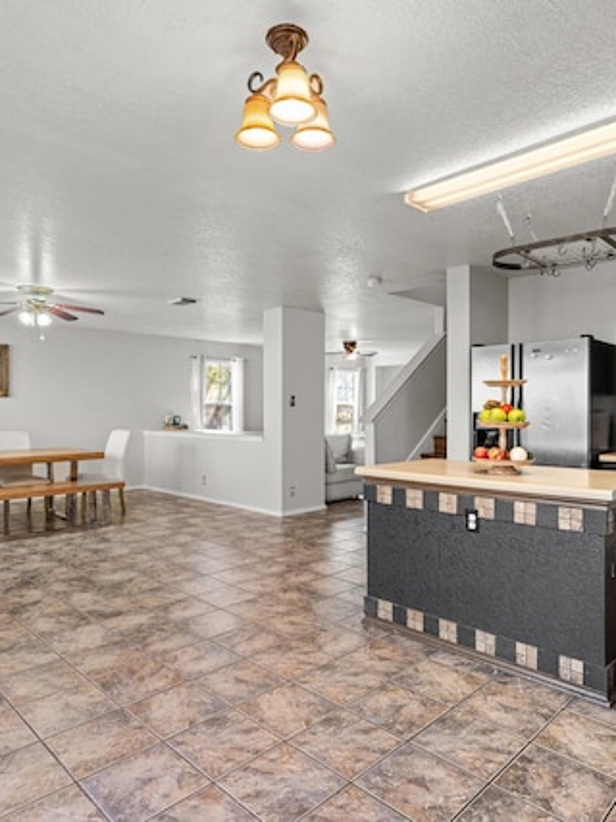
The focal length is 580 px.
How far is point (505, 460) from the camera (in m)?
2.942
